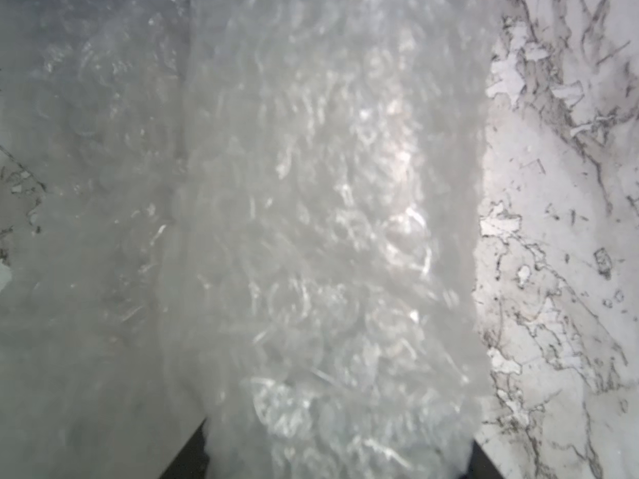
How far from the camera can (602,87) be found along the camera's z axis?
0.408ft

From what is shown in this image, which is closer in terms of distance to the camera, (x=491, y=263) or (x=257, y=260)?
(x=257, y=260)

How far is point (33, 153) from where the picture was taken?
12.4 centimetres

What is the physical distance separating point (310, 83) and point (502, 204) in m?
0.094

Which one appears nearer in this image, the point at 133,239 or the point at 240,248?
the point at 240,248

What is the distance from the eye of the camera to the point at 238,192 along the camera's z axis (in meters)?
0.064

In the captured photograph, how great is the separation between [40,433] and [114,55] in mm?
128

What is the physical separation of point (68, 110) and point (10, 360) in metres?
0.085

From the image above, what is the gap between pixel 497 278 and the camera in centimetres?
12.4

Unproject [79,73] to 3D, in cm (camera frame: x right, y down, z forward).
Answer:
(-8.5, -5.5, 12.2)

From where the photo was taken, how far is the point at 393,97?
5.9cm

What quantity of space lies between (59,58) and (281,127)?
114 millimetres

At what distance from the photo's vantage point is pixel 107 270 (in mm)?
124

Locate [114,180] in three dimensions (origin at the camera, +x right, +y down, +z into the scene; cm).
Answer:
(-7.3, -2.0, 12.4)

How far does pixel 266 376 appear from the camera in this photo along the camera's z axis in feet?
0.209

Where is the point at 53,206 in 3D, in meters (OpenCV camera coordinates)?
(-0.095, -0.011, 0.124)

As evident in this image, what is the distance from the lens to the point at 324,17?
5.9 cm

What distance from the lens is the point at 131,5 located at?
12.3 cm

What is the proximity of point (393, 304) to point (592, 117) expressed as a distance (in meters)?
0.119

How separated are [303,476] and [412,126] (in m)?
0.062

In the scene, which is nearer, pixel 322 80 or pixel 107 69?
pixel 322 80
